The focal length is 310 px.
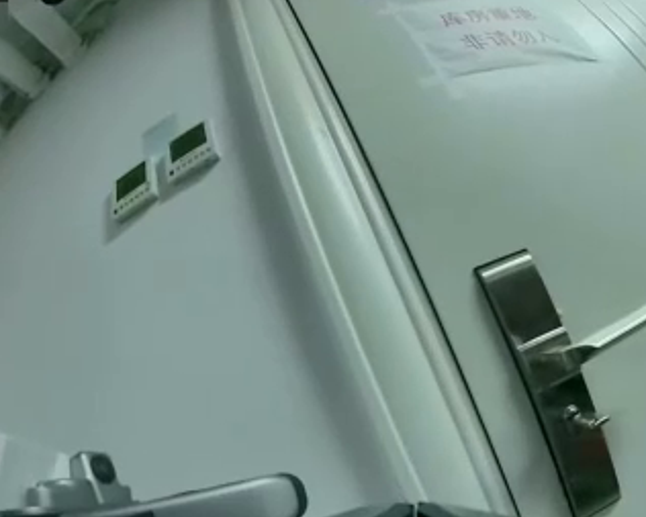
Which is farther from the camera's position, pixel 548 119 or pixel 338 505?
pixel 548 119

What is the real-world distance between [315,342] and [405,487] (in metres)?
0.184

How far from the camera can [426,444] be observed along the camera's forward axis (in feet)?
0.845

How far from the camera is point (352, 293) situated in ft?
1.095

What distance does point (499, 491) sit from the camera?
227mm

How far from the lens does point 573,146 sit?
347 mm

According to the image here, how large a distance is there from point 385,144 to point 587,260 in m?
0.295

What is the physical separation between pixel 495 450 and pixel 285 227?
36.1 centimetres

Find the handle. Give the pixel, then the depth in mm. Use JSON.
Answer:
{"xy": [610, 332], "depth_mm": 204}

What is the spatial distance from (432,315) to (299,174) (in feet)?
0.765

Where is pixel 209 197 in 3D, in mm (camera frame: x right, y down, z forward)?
(-158, -88, 455)

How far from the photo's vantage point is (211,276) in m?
0.409

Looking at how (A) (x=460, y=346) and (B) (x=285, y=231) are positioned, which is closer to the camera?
(A) (x=460, y=346)

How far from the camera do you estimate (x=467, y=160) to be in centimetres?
37.3

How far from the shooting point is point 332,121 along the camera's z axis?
1.451 ft

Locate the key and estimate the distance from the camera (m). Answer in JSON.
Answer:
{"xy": [589, 421], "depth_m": 0.214}

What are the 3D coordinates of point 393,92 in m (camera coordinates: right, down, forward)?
(0.088, -0.242, 0.439)

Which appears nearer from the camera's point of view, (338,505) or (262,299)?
(338,505)

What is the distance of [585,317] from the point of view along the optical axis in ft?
0.874
